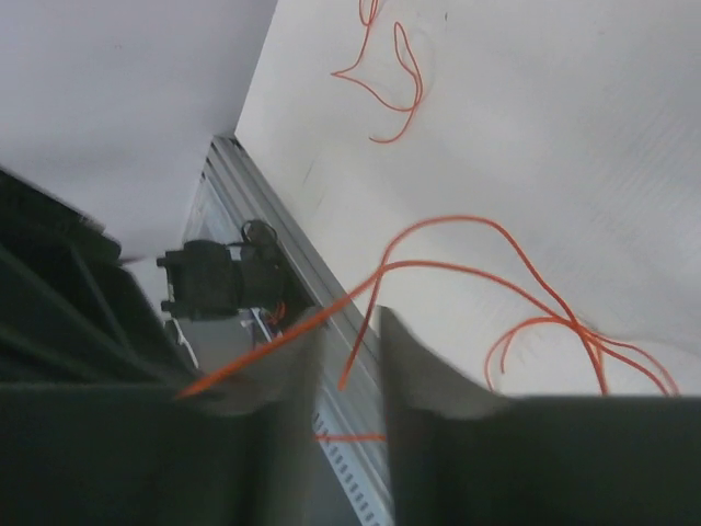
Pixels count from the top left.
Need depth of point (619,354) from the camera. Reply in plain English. The camera is 0.269 meters from point (619,354).
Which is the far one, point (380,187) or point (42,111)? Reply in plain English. I think point (42,111).
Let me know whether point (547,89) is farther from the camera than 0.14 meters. yes
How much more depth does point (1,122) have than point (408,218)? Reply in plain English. Point (1,122) is farther by 0.143 meters.
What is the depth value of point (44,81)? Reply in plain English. 0.534 meters from the camera.
